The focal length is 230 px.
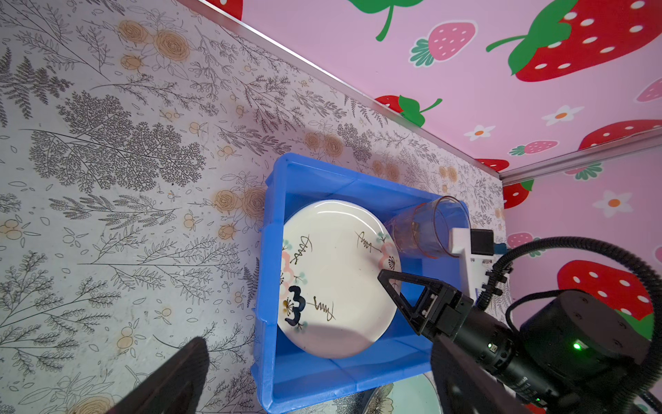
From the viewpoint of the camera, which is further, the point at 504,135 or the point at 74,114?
the point at 504,135

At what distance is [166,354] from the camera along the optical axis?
26.0 centimetres

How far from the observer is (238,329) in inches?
11.78

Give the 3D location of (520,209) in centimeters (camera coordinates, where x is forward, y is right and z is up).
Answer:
(72.4, 62.3, 2.4)

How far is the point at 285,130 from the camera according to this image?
0.373 m

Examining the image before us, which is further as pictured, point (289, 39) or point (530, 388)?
point (289, 39)

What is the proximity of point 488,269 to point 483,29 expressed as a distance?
344 mm

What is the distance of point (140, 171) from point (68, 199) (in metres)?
0.068

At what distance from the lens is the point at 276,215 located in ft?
0.795

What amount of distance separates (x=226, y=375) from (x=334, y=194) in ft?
0.870

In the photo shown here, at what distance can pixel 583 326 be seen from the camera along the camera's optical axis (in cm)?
19.3

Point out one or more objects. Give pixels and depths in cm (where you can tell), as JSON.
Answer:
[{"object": "clear tumbler", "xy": [426, 229]}, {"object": "white plate", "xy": [336, 279], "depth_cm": 34.4}, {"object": "blue bin", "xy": [272, 251], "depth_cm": 23.5}]

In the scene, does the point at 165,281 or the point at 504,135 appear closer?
the point at 165,281

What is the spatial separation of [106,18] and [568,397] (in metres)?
0.625

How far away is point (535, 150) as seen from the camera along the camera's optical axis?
0.631 metres

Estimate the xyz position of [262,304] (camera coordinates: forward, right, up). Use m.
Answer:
(0.224, -0.057, -0.079)

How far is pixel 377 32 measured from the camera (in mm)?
377

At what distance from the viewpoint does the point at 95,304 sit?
0.237 m
